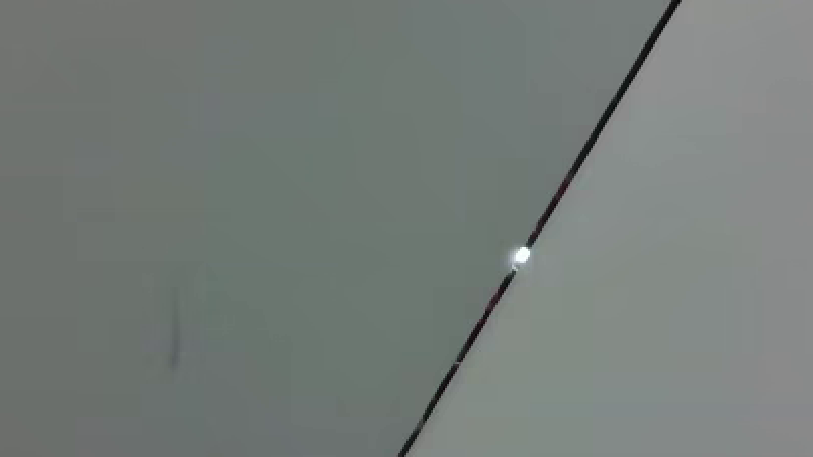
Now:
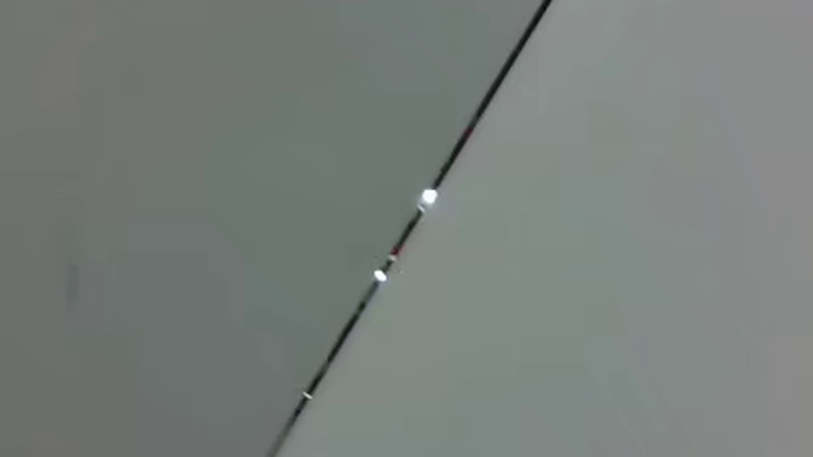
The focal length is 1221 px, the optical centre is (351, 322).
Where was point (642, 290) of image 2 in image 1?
[747, 351]
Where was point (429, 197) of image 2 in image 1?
[522, 256]
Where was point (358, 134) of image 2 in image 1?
[452, 193]
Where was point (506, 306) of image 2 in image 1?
[605, 366]
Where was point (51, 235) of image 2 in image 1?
[152, 298]
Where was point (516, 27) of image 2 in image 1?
[609, 84]
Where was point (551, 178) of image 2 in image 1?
[648, 237]
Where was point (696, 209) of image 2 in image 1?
[803, 269]
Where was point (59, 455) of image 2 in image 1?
out of view
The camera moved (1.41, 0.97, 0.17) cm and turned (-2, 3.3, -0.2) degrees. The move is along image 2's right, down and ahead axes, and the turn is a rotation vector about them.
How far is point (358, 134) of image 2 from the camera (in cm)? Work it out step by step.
Match in image 1: (452, 193)
Lens distortion: small
Without the rotation = (452, 193) rotated by (2, -3.3, 0.2) degrees = (382, 150)
Shift in x = 382 - 358 = 24 px
Pixels from centre = 382 - 351 = 31 px
Depth = (focal length · move right - pixels from centre · move ahead) / shift = (1221 · 1.41 - 31 · 0.17) / 24 = (1721.61 - 5.27) / 24 = 1716.34 / 24 = 71.5 cm
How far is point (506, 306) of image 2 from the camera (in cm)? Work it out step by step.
Match in image 1: (605, 366)
Lens distortion: small
Without the rotation = (605, 366) rotated by (2, -3.3, 0.2) degrees = (532, 324)
Shift in x = 532 - 506 = 26 px
Pixels from centre = 532 - 351 = 181 px
Depth = (focal length · move right - pixels from centre · move ahead) / shift = (1221 · 1.41 - 181 · 0.17) / 26 = (1721.61 - 30.77) / 26 = 1690.84 / 26 = 65.0 cm
